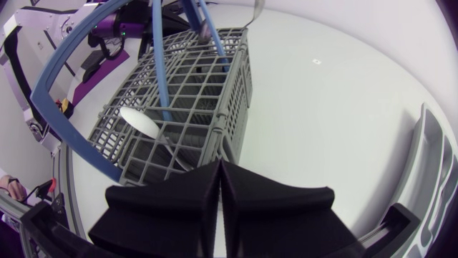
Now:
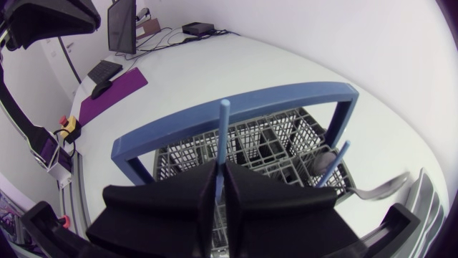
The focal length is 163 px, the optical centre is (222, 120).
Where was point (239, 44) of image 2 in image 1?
[215, 11]
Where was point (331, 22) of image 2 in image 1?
out of view
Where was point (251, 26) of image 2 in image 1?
out of view
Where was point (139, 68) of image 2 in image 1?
[125, 49]
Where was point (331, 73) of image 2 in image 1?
[308, 22]
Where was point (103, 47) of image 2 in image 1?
hidden
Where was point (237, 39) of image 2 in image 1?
[215, 8]
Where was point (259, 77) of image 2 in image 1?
hidden
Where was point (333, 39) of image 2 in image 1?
out of view
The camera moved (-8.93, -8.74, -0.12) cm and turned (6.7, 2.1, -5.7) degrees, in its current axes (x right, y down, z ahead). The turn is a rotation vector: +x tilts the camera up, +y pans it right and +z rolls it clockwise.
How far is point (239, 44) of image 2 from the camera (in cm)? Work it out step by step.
Same point in image 1: (215, 11)
Lens distortion: too large to triangulate
Estimated depth ~ 72.5 cm
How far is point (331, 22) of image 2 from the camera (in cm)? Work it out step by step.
Same point in image 1: out of view, so can't triangulate
Estimated depth ~ 40.1 cm
